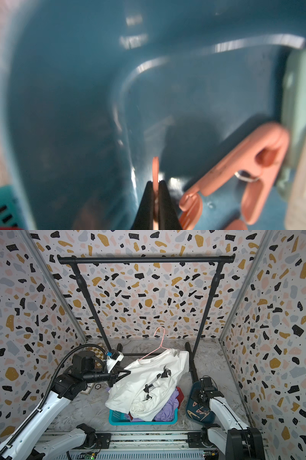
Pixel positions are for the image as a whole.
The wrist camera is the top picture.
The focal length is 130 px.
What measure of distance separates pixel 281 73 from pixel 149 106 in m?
0.080

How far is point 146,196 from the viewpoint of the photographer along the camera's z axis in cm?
7.7

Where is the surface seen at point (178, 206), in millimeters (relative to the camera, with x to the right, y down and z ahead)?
(21, 71, 107)

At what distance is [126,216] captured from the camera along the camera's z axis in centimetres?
11.5

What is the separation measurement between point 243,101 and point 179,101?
1.52 inches

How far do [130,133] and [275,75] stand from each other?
10.1 cm

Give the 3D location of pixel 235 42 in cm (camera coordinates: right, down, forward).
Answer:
(4.7, -3.8, 7.1)

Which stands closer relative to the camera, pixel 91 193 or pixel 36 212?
pixel 36 212

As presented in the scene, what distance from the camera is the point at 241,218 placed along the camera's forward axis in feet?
0.302

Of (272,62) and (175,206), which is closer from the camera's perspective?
(272,62)

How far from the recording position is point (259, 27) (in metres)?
0.064

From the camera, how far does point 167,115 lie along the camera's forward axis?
95mm

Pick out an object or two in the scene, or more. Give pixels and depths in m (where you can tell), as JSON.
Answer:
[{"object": "clothespin", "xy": [156, 169], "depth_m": 0.095}, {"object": "tray", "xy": [65, 99]}]

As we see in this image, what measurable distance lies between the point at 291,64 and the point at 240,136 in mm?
43

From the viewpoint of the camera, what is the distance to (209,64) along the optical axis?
0.078 meters

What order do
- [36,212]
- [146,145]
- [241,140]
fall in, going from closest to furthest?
[36,212], [241,140], [146,145]

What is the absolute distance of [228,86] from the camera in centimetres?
7.8

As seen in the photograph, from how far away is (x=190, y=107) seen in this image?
89 mm
